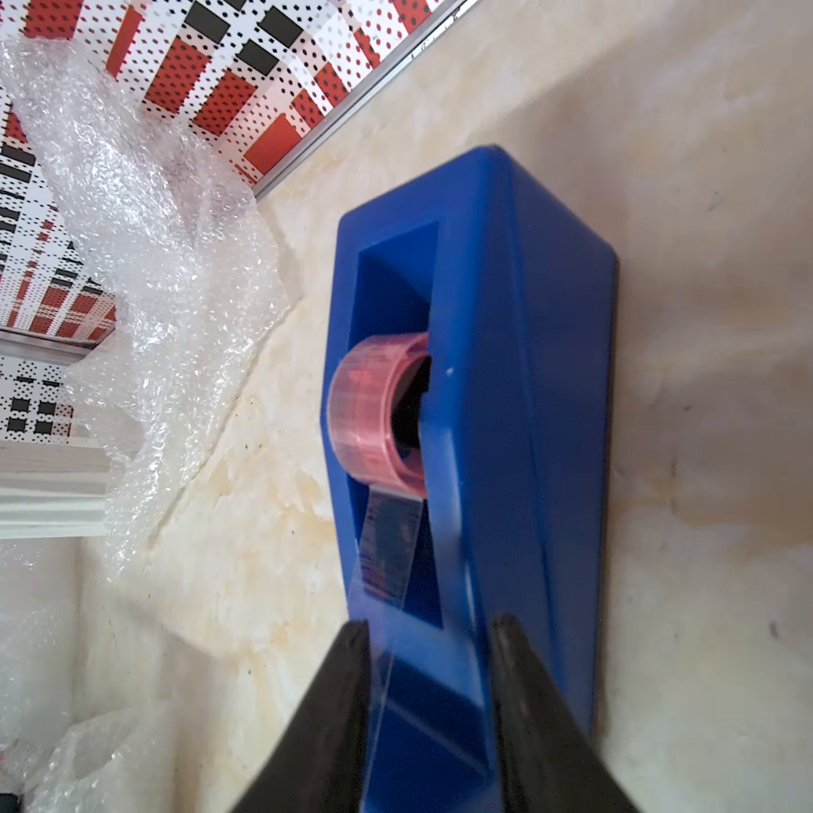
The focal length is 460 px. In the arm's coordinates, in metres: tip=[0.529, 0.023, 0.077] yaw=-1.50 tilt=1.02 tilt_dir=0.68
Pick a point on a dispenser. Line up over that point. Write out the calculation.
Dispenser: pixel (529, 352)
Going straight down, the gripper lands at: (451, 653)
Offset right in the image ≈ 0.022 m
Offset up in the image ≈ 0.062 m
Image right, in the arm's axes = (cos(yaw), sin(yaw)) = (cos(-1.50), sin(-1.50)) = (0.071, -0.997)
Image up, in the arm's axes = (-sin(yaw), cos(yaw)) = (0.997, 0.071)
Move = offset right * image right + offset up * image up = 0.022 * (0.071, -0.997) + 0.062 * (0.997, 0.071) = (0.063, -0.018) m
Target = tip + move = (0.529, 0.023) + (0.063, -0.018) = (0.592, 0.005) m
Distance to move = sqrt(0.063^2 + (-0.018)^2) = 0.066 m
Lined up before the move (within 0.02 m)? 0.066 >= 0.02, so no
